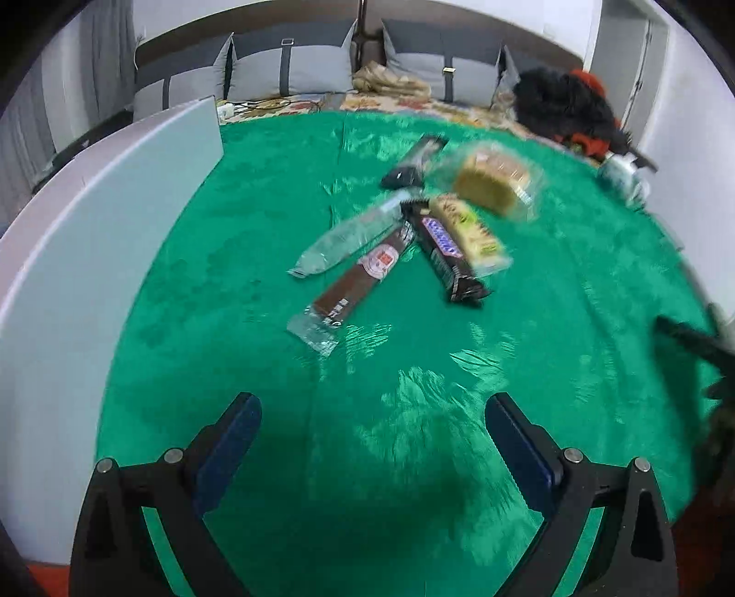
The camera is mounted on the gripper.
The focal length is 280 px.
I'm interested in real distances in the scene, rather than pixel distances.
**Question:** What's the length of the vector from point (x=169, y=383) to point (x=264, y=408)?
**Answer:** 66 mm

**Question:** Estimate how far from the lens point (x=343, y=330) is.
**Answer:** 165 mm

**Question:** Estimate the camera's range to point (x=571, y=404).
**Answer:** 140 mm

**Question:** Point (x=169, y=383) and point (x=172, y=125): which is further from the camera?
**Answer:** point (x=172, y=125)

